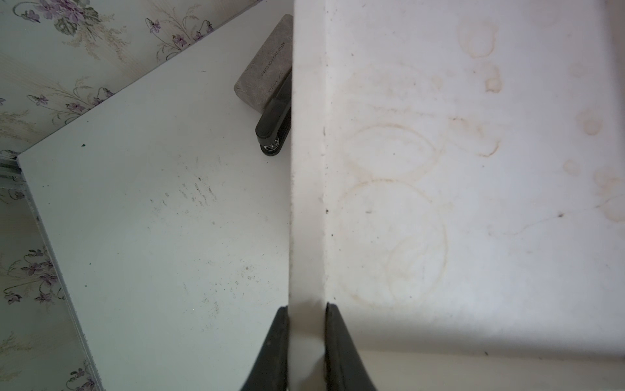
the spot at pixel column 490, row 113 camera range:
12.4 cm
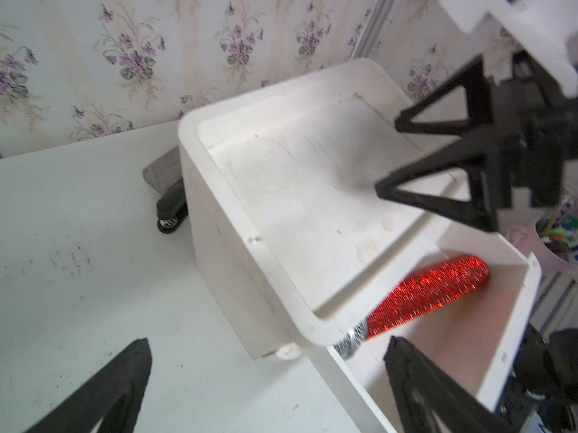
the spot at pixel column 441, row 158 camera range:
16.4 cm
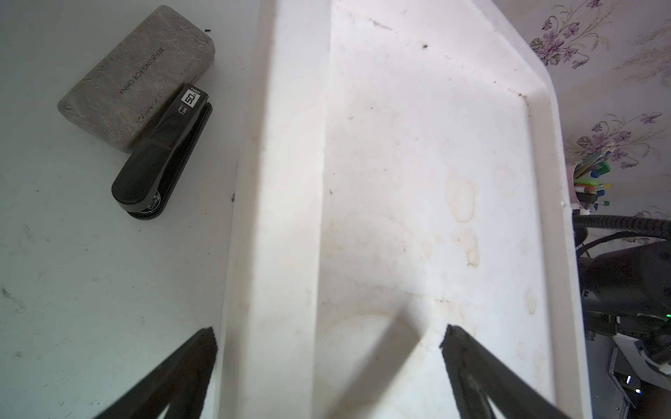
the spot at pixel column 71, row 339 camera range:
23.1 cm
